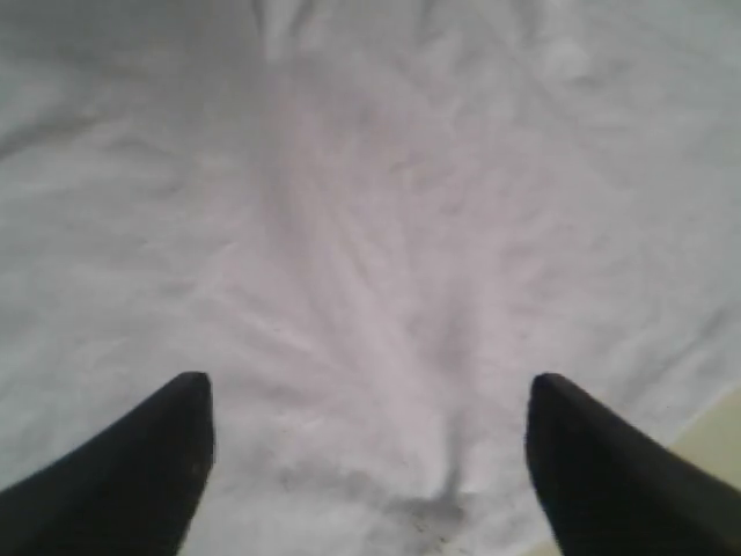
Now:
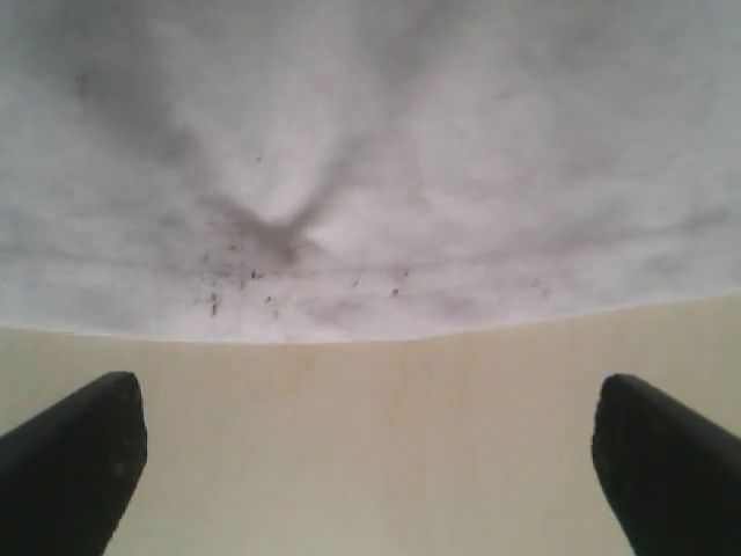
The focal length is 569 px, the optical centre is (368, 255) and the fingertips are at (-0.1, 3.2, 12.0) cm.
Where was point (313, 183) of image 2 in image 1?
[445, 457]
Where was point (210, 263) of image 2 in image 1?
[411, 549]
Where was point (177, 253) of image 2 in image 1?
[389, 554]
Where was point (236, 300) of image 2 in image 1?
out of view
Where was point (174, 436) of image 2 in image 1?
out of view
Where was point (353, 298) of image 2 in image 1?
[515, 515]
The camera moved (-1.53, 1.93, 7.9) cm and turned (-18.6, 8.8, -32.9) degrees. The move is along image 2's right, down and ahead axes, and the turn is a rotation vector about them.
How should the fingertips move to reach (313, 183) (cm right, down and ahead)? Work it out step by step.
In image 1: (445, 457)
Lens distortion: small
With the camera's turn undone = (445, 457) rotated by (18.6, -8.8, 32.9) degrees = (294, 258)
Shift in y = 258 - 183 = 75 px
Pixels from centre = 258 - 255 = 3 px
Depth = (focal length · move down - pixels from centre · move ahead) / shift = (569 · 1.93 - 3 · 7.9) / 75 = (1098.17 - 23.7) / 75 = 1074.47 / 75 = 14.3 cm
Right of the camera = (x - centre x) · depth / focal length = (313 - 368) · 14.3 / 569 = -1.4 cm
Down from the camera = (y - centre y) · depth / focal length = (183 - 255) · 14.3 / 569 = -1.8 cm
Offset = (right, down, depth) - fingertips = (-1.4, -1.8, 14.3) - (-0.1, 3.2, 12.0) = (-1.3, -5.0, 2.3) cm
Between the fingers? no
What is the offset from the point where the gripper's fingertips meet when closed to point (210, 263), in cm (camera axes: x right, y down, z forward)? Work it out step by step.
In image 1: (411, 549)
Lens distortion: too large to triangulate
Depth ≈ 15.3 cm
Right of the camera = (x - centre x) · depth / focal length = (210 - 368) · 15.3 / 569 = -4.2 cm
Down from the camera = (y - centre y) · depth / focal length = (263 - 255) · 15.3 / 569 = 0.2 cm
Offset = (right, down, depth) - fingertips = (-4.2, 0.2, 15.3) - (-0.1, 3.2, 12.0) = (-4.1, -3.0, 3.3) cm
Between the fingers? no
